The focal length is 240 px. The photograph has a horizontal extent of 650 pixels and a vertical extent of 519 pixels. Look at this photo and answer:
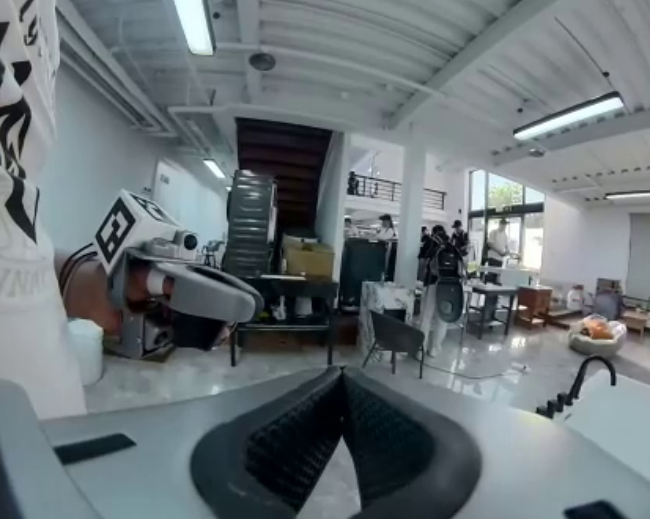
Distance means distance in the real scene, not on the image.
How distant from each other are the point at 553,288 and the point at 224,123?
8.000m

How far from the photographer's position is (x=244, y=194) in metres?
2.738

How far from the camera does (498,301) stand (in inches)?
132.95

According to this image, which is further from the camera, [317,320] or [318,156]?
[318,156]

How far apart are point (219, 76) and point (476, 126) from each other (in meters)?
3.209

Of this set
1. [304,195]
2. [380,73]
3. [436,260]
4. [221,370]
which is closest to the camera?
[380,73]

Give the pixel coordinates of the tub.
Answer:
[646, 428]

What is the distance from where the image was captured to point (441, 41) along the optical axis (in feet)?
4.533

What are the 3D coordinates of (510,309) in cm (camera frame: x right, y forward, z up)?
(299.7, 318.6, -83.6)

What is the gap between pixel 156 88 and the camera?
7.105 feet

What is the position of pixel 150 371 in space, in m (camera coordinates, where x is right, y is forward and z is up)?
(-1.592, 1.811, -1.019)

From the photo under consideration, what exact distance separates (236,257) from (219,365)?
124.9cm

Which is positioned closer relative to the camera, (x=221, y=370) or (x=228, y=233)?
(x=221, y=370)

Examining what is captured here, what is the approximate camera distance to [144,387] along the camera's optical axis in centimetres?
158.3

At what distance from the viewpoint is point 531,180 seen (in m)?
3.388

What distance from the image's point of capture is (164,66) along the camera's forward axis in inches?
71.55

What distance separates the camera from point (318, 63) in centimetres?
189.7

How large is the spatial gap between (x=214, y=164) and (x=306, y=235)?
240.2 cm
